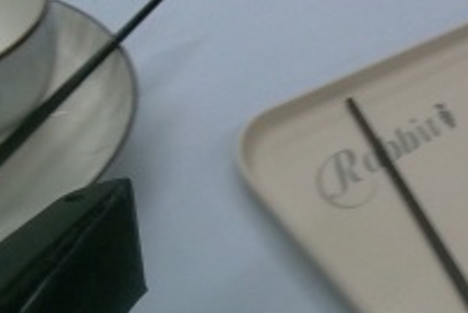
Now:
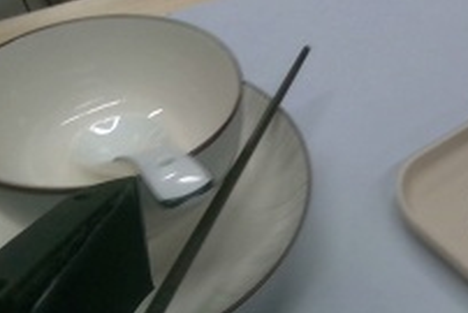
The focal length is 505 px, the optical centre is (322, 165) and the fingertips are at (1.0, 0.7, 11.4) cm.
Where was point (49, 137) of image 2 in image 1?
out of view
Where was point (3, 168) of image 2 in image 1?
out of view
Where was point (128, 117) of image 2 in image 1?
out of view
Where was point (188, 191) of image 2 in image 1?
out of view
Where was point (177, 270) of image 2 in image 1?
out of view
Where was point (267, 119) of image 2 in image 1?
[102, 56]
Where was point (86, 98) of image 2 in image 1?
out of view
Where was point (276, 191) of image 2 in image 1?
[104, 134]
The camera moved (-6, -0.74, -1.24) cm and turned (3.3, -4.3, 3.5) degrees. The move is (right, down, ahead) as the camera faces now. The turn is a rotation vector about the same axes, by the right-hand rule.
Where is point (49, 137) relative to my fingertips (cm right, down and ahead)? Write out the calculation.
Match in image 1: out of view, so can't triangulate
Depth by eye ≈ 23.6 cm
Right of the camera = (x − centre x) × depth / focal length = (49 − 322) × 23.6 / 505 = -12.8 cm
Down from the camera = (y − centre y) × depth / focal length = (137 − 165) × 23.6 / 505 = -1.3 cm
Offset = (right, down, depth) − fingertips = (-12.8, -1.3, 23.6) − (1.0, 0.7, 11.4) = (-13.8, -2.0, 12.2) cm
Is that point where the fingertips would close? no
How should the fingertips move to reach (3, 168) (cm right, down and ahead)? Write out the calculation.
Match in image 1: out of view, so can't triangulate
Depth by eye ≈ 21.0 cm
Right of the camera = (x − centre x) × depth / focal length = (3 − 322) × 21.0 / 505 = -13.3 cm
Down from the camera = (y − centre y) × depth / focal length = (168 − 165) × 21.0 / 505 = 0.1 cm
Offset = (right, down, depth) − fingertips = (-13.3, 0.1, 21.0) − (1.0, 0.7, 11.4) = (-14.3, -0.6, 9.6) cm
Is that point where the fingertips would close? no
